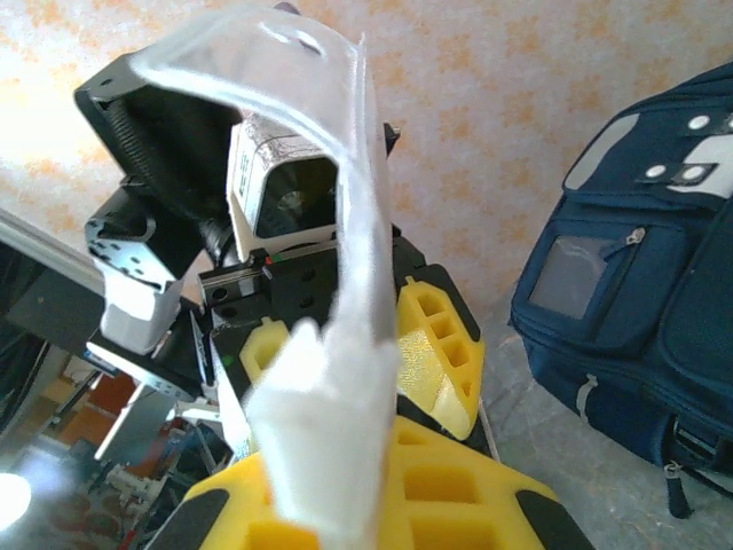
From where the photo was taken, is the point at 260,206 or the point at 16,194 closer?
the point at 260,206

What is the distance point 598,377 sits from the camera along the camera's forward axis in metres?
0.382

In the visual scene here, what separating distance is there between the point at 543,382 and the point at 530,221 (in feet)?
1.102

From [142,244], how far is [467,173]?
1.770ft

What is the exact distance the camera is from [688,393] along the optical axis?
0.948 feet

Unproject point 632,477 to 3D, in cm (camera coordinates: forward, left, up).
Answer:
(37.5, -22.1, -17.4)

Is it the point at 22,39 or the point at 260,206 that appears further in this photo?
the point at 22,39

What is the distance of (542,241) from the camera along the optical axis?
1.601ft

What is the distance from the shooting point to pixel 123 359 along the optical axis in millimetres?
441

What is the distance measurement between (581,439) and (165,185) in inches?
17.03

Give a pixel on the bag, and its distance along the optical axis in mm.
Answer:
(641, 275), 349 mm

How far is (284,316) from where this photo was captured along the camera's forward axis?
0.176m

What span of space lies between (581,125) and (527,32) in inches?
6.13

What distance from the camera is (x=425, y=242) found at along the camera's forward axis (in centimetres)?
74.1

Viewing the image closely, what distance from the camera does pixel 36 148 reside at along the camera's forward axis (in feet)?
2.235

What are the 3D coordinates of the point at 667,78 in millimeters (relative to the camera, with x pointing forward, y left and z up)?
(629, -420, 273)

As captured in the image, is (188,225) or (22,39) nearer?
(188,225)

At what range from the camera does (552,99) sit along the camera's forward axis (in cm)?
64.3

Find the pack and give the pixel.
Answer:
[332, 378]
